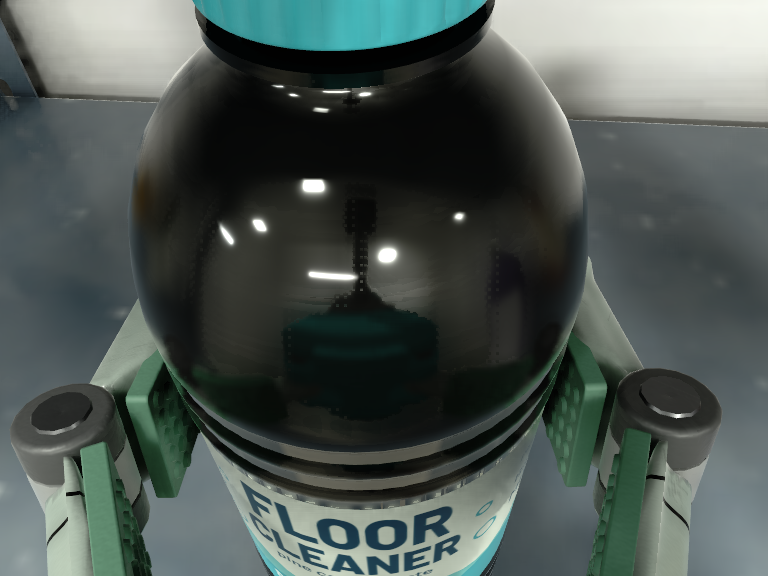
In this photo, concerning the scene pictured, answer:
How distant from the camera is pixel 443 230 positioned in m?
0.067

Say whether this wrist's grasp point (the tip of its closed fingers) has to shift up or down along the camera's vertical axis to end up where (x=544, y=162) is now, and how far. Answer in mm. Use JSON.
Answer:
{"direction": "up", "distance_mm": 22}

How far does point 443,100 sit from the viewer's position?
0.224ft

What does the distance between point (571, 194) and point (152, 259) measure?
5.0 cm

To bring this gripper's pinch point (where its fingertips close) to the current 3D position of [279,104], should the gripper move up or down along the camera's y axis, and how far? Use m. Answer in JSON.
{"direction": "up", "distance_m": 0.027}

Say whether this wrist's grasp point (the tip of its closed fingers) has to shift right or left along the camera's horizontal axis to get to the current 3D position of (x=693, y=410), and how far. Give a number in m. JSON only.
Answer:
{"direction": "right", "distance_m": 0.048}

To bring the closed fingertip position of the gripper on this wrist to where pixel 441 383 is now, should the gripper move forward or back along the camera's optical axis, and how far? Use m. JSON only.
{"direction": "back", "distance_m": 0.062}

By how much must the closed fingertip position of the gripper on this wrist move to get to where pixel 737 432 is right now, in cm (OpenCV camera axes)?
(13.7, 4.7, 11.3)

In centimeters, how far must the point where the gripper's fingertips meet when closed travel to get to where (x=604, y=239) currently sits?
21.3

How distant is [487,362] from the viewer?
7.6 cm

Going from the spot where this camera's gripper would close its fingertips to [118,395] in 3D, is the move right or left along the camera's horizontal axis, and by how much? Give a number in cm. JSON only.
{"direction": "left", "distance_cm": 4.0}

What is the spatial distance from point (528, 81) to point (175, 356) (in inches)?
2.16

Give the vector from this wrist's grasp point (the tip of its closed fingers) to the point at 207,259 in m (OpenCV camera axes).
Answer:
(-0.016, -0.011, -0.066)

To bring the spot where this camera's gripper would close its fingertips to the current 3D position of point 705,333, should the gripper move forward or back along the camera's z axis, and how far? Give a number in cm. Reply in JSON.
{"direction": "forward", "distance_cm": 14.3}

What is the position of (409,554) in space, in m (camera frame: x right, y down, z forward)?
(0.004, 0.046, 0.113)

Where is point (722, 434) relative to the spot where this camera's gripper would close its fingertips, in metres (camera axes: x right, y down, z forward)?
(0.131, 0.048, 0.112)

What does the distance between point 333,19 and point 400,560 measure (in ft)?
0.301

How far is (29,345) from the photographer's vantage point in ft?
0.925

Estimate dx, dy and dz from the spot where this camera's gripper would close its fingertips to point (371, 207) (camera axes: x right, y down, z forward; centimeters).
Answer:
(0.2, -1.6, -7.0)

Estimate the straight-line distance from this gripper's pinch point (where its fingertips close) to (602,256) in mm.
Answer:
204
